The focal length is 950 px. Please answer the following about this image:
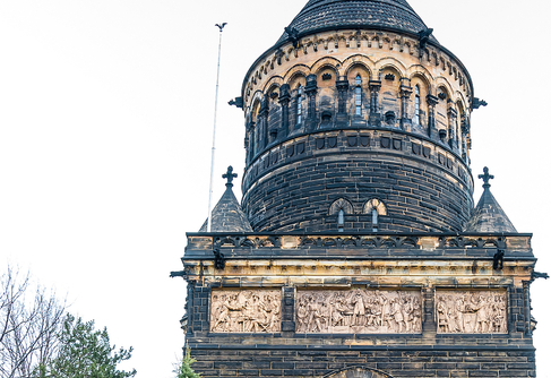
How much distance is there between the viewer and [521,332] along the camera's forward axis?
83.1ft

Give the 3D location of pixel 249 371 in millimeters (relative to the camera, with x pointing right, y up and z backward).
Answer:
(-699, -4878, -25449)

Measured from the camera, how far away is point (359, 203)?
3021 cm

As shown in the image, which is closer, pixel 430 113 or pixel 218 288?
pixel 218 288

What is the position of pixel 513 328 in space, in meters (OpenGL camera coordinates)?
(6.48, -3.80, -25.45)

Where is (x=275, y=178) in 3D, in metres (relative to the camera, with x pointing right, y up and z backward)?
(0.02, 0.35, -32.27)

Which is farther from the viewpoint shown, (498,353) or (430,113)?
(430,113)

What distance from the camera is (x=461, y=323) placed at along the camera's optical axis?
84.7 feet

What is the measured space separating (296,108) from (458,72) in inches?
241

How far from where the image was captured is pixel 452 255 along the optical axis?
2630 cm

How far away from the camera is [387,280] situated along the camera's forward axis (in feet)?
86.3

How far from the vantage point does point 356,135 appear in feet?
104

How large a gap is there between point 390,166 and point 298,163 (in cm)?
308

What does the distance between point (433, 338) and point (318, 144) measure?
29.4 feet

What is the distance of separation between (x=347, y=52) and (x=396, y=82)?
1.93 meters

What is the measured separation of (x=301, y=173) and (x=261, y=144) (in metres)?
2.67

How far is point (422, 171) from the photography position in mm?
31503

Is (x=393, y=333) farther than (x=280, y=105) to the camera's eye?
No

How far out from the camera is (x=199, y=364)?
2562 centimetres

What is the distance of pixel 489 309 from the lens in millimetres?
25935

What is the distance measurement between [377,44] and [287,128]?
4.18 m
